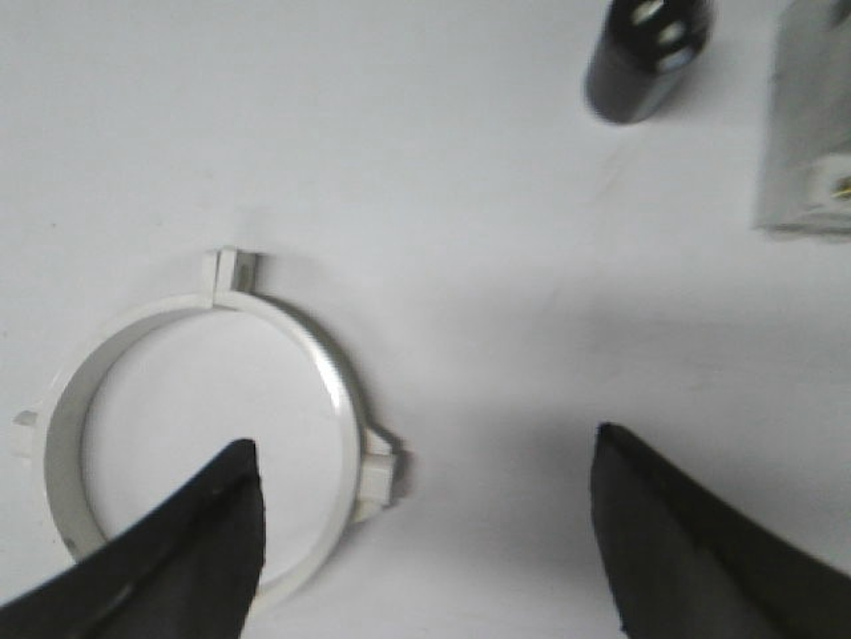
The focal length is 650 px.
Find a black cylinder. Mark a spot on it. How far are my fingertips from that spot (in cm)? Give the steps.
Where the fingertips would meet: at (437, 483), depth ≈ 11.7 cm
Black cylinder: at (652, 40), depth ≈ 18.9 cm
Ahead = object depth − fingertip depth = 18.9 − 11.7 = 7.2 cm
Right of the fingertips ≈ 6.3 cm
Down from the fingertips ≈ -10.7 cm
Straight-line distance = √(ahead² + right² + down²) = √(7.2² + 6.3² + (-10.7)²) = 14.4 cm
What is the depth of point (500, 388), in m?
0.24
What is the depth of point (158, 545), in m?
0.08
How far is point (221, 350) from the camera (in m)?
0.25
